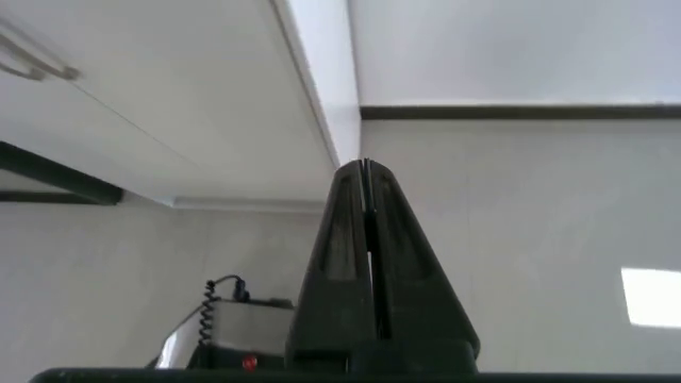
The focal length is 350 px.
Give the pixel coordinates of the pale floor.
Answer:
[532,213]

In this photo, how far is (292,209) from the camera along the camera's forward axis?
1.10m
